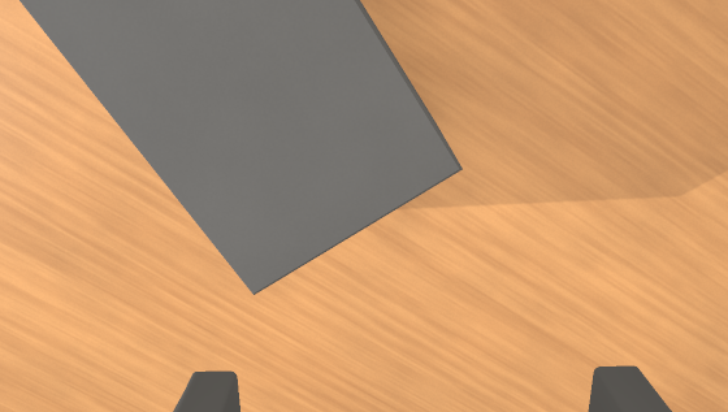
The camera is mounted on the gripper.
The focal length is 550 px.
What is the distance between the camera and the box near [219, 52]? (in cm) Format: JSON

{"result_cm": 14.4}

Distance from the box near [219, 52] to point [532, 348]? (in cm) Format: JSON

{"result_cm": 19.2}

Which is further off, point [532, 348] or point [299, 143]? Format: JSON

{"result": "point [532, 348]"}

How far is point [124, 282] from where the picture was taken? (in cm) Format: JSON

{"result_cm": 24.6}

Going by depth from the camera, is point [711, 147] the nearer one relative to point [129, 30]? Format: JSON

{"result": false}

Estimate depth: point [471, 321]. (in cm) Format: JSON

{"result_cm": 25.0}

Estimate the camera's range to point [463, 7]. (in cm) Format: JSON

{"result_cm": 20.6}

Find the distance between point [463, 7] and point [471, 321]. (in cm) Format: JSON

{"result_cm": 13.5}

